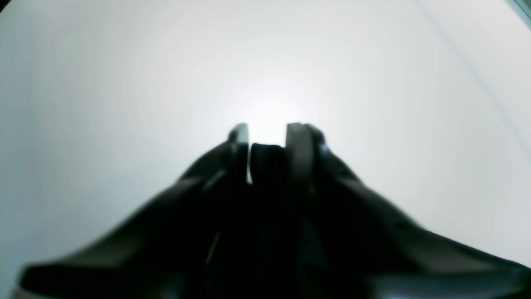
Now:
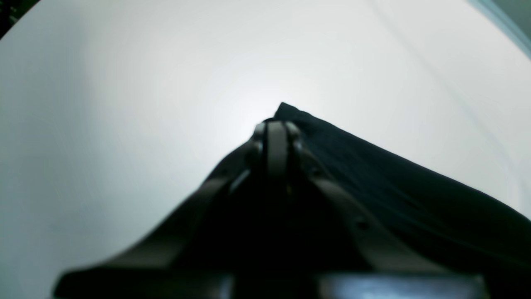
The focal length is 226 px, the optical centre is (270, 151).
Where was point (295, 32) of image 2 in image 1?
[313, 41]
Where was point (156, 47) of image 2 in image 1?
[130, 70]
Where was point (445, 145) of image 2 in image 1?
[496, 193]
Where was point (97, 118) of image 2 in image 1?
[45, 180]
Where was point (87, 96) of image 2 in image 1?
[33, 146]
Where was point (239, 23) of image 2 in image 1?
[242, 32]
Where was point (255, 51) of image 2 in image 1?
[261, 71]
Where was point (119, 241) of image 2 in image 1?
out of view
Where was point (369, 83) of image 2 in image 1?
[405, 110]
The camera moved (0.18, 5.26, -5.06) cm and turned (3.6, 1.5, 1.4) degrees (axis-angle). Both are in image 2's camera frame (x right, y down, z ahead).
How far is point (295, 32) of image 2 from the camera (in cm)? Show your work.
Same point in image 1: (313, 41)
Lens distortion: small
With the camera's turn undone = (313, 41) rotated by (-3.6, -1.5, -1.4) degrees = (303, 58)
Shift in y = 58 − 32 = 26 px
Pixels from centre = 58 − 151 = -93 px
Depth = (focal length × move down − pixels from centre × move ahead) / shift = (226 × 5.26 − (-93) × (-5.06)) / 26 = (1188.76 − 470.58) / 26 = 718.18 / 26 = 27.6 cm
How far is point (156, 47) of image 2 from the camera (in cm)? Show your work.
Same point in image 1: (130, 70)
Lens distortion: small
With the camera's turn undone = (130, 70) rotated by (-3.6, -1.5, -1.4) degrees = (123, 88)
Shift in y = 88 − 47 = 41 px
Pixels from centre = 88 − 151 = -63 px
Depth = (focal length × move down − pixels from centre × move ahead) / shift = (226 × 5.26 − (-63) × (-5.06)) / 41 = (1188.76 − 318.78) / 41 = 869.98 / 41 = 21.2 cm
